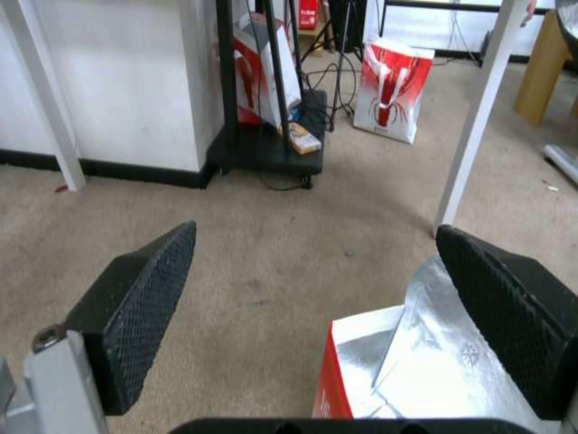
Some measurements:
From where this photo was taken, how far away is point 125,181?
104 cm
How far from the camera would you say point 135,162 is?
102 cm
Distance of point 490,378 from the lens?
35 cm
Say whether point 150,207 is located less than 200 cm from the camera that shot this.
yes
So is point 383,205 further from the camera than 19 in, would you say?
yes
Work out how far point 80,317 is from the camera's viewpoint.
7 cm
